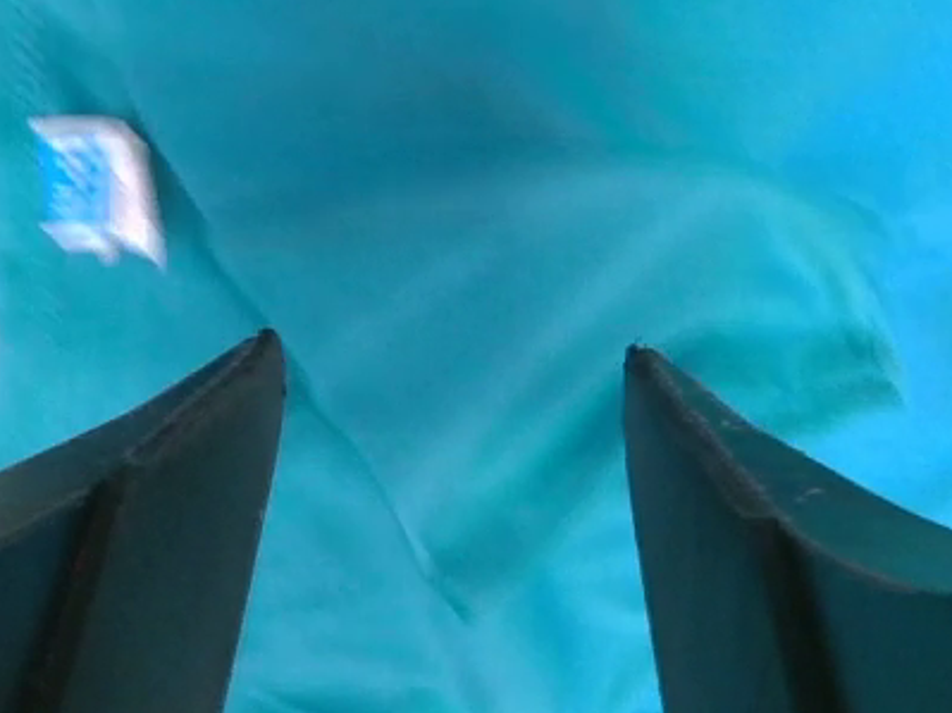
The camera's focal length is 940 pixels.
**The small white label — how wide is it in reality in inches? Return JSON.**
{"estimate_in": 0.8}

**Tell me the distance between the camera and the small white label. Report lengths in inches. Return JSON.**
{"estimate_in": 7.1}

